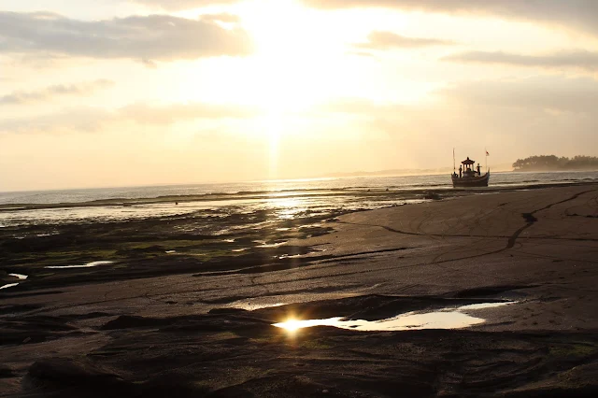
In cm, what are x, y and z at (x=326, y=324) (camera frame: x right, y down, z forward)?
(44, 202, 970)

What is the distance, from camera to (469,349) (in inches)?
293

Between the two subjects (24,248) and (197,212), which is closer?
(24,248)

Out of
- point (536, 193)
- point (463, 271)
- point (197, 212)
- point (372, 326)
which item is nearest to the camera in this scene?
point (372, 326)

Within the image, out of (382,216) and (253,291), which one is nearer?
(253,291)

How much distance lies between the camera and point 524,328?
845 centimetres

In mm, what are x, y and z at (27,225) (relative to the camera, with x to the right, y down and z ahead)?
(-20572, 2018, 45688)

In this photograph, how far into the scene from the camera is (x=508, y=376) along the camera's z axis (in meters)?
6.45

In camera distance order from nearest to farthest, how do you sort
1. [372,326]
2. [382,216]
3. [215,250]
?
[372,326]
[215,250]
[382,216]

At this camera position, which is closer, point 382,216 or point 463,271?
point 463,271

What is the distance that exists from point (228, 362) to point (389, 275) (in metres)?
7.56

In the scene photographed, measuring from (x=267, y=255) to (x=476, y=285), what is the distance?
8.95 meters

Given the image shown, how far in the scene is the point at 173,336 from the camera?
881cm

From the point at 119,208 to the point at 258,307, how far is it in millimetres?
61945

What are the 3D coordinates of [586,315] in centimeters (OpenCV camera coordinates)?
(425, 172, 892)

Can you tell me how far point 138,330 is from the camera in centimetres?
959

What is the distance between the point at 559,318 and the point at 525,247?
31.5 feet

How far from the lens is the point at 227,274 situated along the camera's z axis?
16344 mm

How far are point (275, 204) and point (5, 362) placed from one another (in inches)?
2216

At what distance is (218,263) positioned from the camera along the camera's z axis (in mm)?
18391

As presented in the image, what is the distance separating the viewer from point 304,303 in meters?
11.4

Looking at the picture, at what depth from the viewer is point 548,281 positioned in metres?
12.0

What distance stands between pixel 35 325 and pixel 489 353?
765cm
